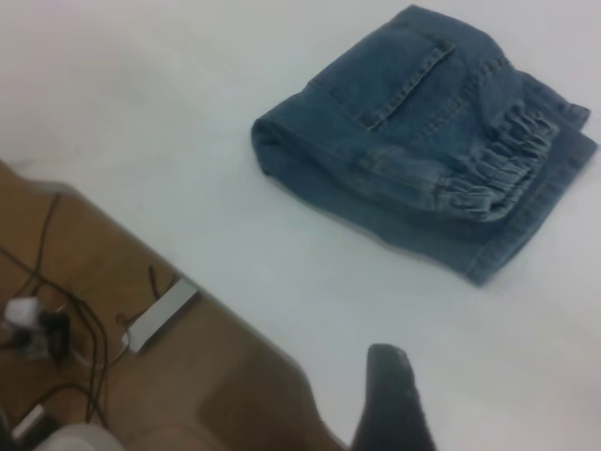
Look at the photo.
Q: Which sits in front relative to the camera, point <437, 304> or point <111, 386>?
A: Point <437, 304>.
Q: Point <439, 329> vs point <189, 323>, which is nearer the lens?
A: Point <439, 329>.
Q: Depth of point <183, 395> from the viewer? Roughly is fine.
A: About 116 centimetres.
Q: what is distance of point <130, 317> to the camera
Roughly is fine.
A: About 127 centimetres.
